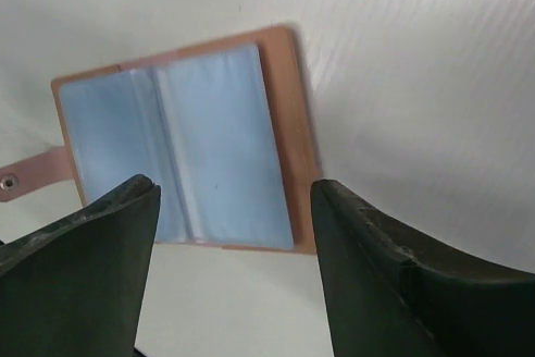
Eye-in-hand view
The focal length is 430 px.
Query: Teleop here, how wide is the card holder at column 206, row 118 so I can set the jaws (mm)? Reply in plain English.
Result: The card holder at column 206, row 118 measures 103 mm across.
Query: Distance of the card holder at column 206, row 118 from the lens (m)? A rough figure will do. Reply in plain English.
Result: The distance from the camera to the card holder at column 206, row 118 is 0.21 m.
